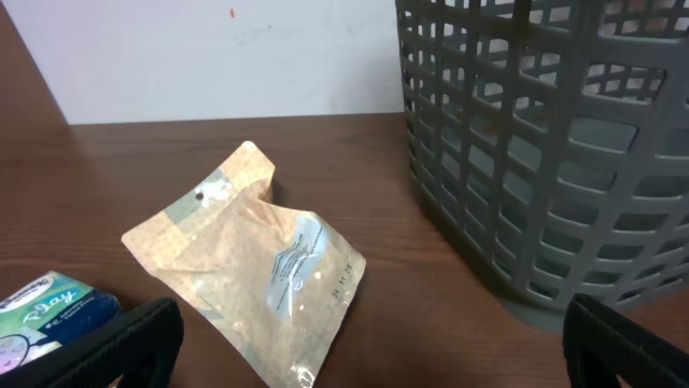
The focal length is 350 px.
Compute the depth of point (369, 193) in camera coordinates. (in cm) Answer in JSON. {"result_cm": 40.6}
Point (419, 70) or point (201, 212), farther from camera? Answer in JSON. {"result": "point (201, 212)"}
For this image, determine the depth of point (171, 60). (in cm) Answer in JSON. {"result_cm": 56.8}
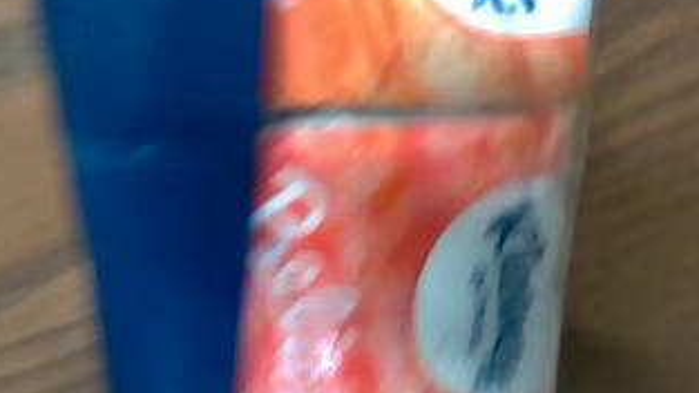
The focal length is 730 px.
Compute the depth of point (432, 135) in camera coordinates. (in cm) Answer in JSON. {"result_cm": 9.3}
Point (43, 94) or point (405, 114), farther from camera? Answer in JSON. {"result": "point (43, 94)"}
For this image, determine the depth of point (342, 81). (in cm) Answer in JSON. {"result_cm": 8.8}
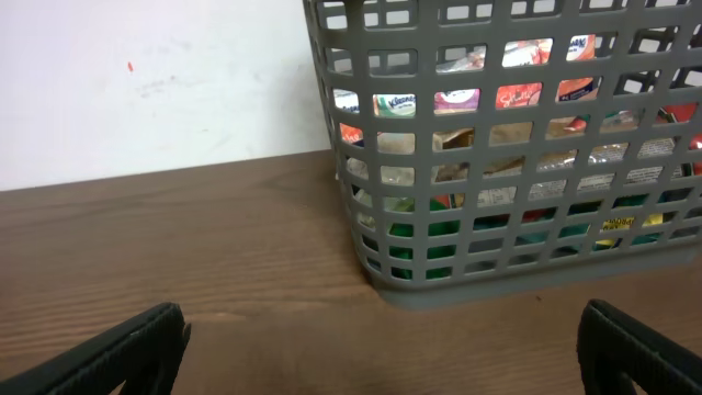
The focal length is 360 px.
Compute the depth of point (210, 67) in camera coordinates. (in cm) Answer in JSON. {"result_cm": 53.1}
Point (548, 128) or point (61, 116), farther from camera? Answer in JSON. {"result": "point (61, 116)"}
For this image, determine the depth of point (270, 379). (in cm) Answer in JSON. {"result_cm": 26.3}
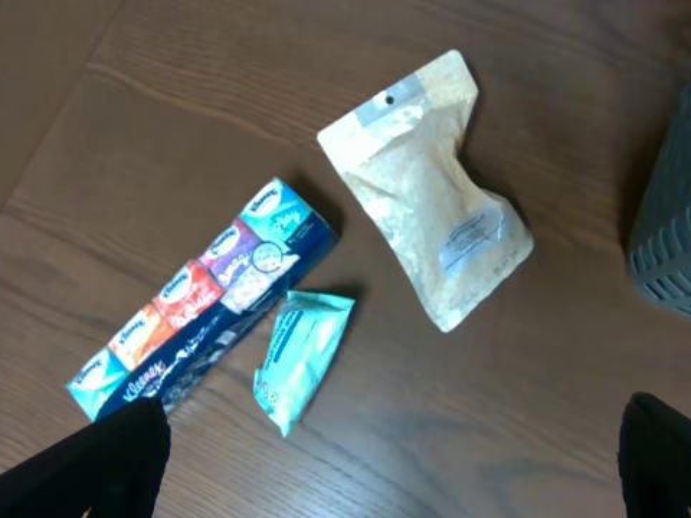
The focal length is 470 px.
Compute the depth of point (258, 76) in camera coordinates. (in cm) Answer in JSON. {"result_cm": 52.4}
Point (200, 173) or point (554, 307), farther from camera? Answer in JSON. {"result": "point (200, 173)"}
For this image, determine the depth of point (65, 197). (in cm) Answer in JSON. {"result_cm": 53.1}
